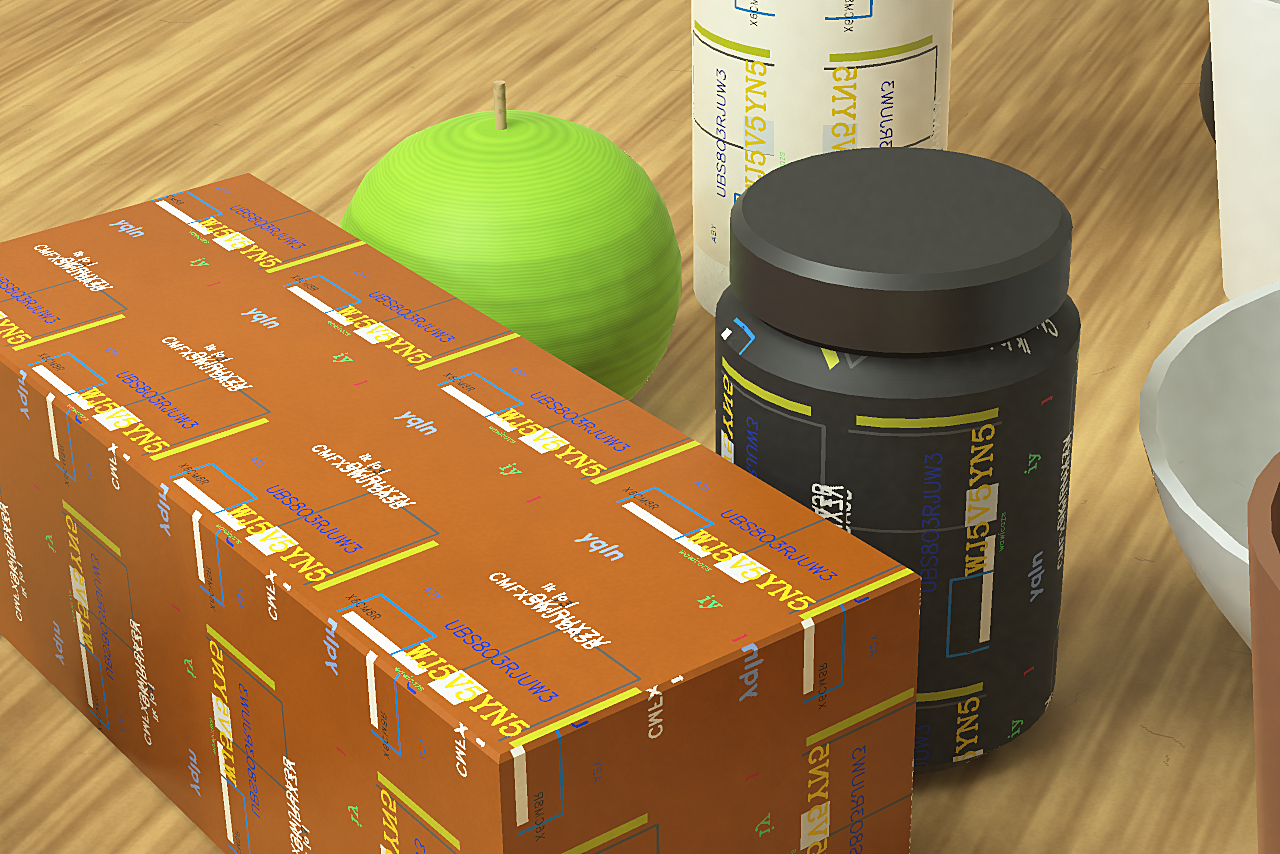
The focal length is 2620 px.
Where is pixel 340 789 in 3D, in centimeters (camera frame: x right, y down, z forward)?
(-4.6, 5.5, 39.8)

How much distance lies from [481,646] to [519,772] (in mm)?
27

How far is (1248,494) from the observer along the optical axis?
0.503 meters

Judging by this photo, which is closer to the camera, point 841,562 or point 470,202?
point 841,562

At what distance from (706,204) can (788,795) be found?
0.820 ft

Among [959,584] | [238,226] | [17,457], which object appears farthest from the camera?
[238,226]

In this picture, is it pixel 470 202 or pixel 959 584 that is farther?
pixel 470 202

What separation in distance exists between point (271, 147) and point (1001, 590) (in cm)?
34.5

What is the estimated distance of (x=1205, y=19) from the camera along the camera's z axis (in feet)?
2.657

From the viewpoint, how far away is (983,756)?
0.469 metres

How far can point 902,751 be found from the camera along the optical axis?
407mm

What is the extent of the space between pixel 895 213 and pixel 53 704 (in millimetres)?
182

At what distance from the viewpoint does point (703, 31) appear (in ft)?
1.968

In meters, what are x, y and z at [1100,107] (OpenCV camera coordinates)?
(0.131, -0.091, 0.746)

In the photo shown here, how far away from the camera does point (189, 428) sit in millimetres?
437

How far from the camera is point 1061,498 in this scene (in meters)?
0.451

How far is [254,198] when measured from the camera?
1.714 feet
